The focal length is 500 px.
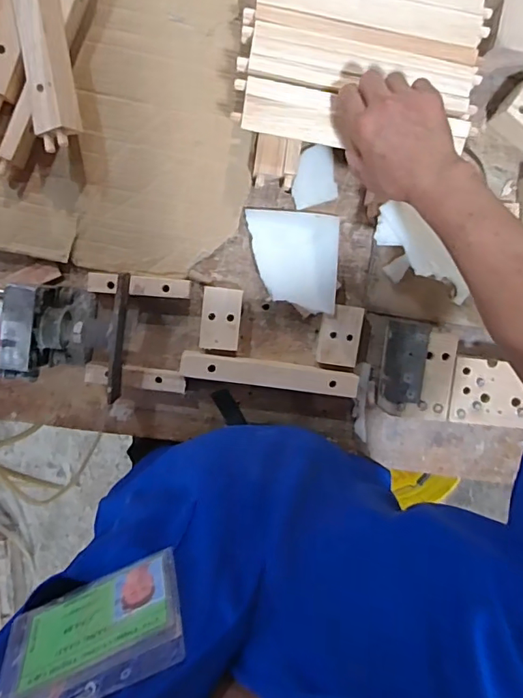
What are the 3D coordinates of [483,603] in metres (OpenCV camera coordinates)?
(0.111, 0.127, 0.252)

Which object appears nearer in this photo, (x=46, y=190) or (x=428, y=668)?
(x=428, y=668)

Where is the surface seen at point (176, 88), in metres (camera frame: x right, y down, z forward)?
(-0.106, -0.323, 0.624)

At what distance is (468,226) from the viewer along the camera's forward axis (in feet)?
1.467

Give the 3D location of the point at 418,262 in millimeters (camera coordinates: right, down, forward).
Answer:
(186, -102, 594)

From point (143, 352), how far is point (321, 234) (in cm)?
27.4

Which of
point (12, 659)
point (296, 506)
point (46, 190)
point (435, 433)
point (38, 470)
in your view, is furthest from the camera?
point (38, 470)

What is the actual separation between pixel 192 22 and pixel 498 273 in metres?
0.475

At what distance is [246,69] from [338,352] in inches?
13.44

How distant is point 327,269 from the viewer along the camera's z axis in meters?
0.623

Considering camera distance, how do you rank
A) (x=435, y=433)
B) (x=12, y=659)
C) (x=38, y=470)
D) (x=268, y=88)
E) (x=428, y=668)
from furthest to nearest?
(x=38, y=470) → (x=435, y=433) → (x=268, y=88) → (x=12, y=659) → (x=428, y=668)

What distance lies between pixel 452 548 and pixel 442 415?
0.349m

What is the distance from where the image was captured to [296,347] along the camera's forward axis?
0.675m

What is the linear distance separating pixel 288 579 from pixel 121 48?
620mm

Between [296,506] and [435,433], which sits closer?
[296,506]

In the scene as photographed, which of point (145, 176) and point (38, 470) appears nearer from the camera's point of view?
point (145, 176)

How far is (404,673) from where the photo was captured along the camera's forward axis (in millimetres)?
226

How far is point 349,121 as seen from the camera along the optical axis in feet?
1.645

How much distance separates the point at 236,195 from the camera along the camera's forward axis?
63.4 cm

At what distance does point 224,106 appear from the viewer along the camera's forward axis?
2.051ft

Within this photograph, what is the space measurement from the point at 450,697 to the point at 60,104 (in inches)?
24.31

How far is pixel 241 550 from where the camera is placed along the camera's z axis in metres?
0.318

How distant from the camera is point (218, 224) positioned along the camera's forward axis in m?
0.640
